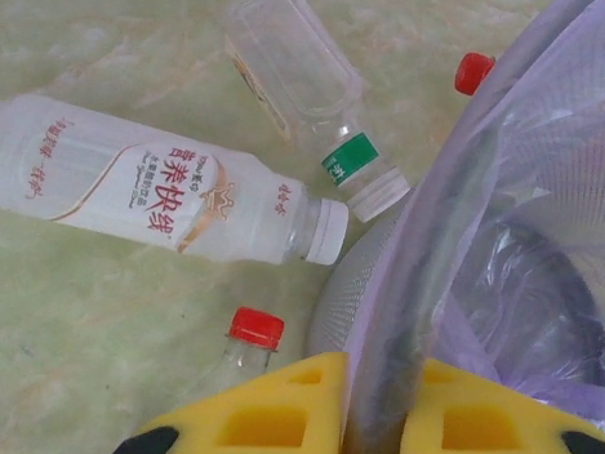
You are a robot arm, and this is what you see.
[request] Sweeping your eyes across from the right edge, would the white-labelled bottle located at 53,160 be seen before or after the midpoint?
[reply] After
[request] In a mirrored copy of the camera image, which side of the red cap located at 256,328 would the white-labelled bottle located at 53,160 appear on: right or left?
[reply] Right
